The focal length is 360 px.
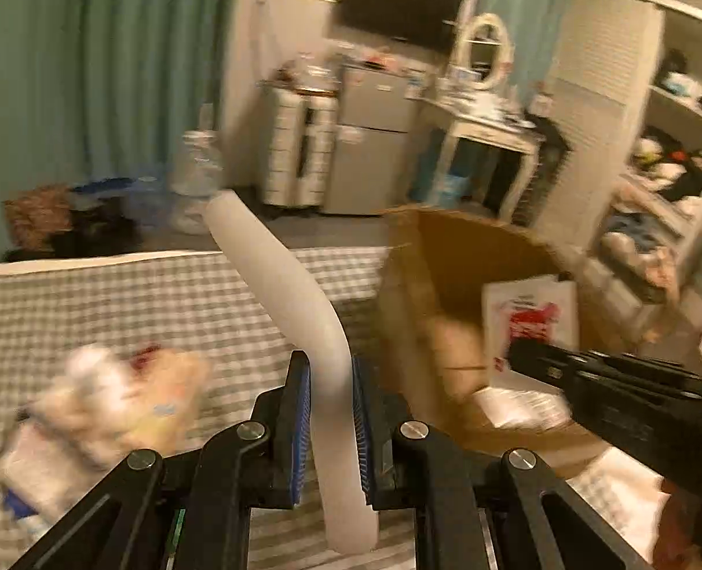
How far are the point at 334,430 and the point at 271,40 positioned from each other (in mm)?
1916

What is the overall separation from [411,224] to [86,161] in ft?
6.527

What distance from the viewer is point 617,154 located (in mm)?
1669

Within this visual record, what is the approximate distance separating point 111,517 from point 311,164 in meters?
1.678

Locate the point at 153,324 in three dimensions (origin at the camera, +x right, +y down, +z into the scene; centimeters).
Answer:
(-22.8, 4.8, 36.8)

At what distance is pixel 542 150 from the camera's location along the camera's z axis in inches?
75.84

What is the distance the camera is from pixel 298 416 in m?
0.083

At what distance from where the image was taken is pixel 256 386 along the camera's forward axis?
0.350 m

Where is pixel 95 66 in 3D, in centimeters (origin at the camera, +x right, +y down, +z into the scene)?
(-129.2, -111.1, 122.0)

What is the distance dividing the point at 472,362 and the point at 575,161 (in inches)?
87.99

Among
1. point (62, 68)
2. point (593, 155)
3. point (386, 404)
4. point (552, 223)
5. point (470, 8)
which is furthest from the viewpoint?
point (552, 223)

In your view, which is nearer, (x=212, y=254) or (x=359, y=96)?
(x=212, y=254)

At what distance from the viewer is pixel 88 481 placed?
20.6cm

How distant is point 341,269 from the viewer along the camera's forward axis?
20.12 inches

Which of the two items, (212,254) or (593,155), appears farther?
(593,155)

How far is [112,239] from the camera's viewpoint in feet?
4.140

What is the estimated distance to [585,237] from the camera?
6.453ft

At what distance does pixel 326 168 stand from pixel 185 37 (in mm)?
1030

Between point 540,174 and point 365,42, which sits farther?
point 540,174

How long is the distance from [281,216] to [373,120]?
65.9cm

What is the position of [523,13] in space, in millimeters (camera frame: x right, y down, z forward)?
(1169, -1737, 1624)

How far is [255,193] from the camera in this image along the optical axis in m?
1.857

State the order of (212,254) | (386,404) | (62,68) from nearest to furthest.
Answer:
(386,404), (212,254), (62,68)
